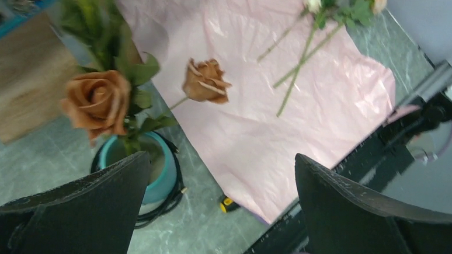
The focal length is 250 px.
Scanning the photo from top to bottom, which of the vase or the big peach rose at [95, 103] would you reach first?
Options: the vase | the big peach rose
the big peach rose

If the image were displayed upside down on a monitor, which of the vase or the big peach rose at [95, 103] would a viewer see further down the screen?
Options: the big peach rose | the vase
the big peach rose

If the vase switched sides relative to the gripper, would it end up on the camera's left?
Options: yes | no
no

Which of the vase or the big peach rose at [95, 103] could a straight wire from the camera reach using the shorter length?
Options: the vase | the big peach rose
the big peach rose

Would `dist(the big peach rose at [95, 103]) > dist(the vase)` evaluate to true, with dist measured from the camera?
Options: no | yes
no

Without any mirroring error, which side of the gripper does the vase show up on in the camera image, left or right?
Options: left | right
left

